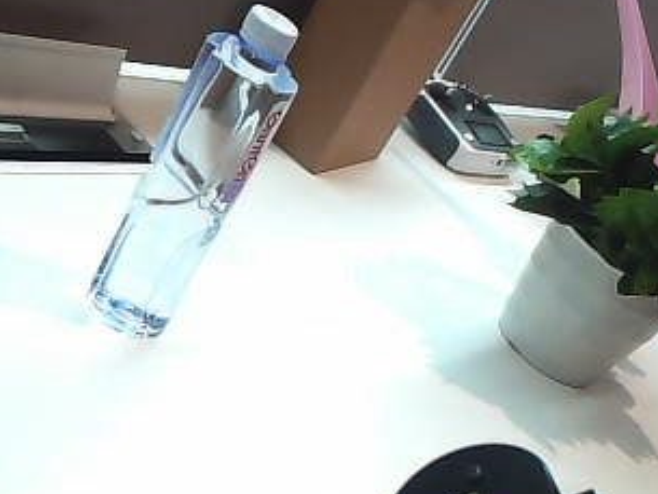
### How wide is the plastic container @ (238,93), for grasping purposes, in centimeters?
about 5.9 cm

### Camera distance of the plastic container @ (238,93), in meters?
about 0.578 m

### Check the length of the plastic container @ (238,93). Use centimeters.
about 23.6 cm

